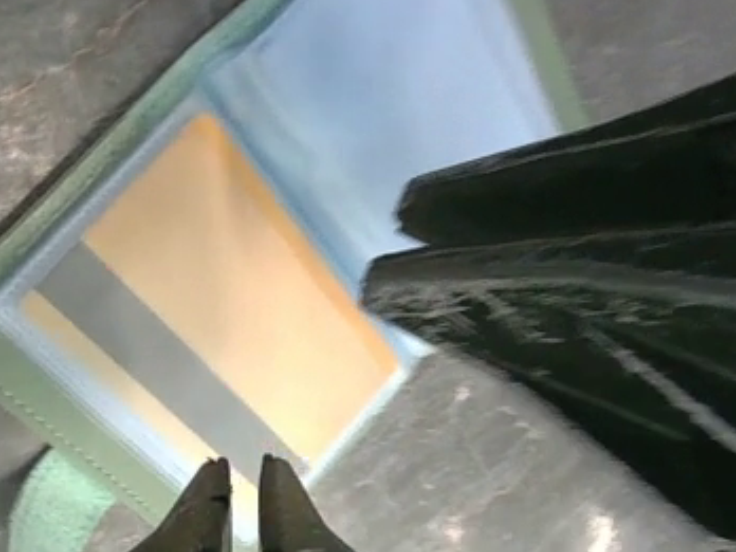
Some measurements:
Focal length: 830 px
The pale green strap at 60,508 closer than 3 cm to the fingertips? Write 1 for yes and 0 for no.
0
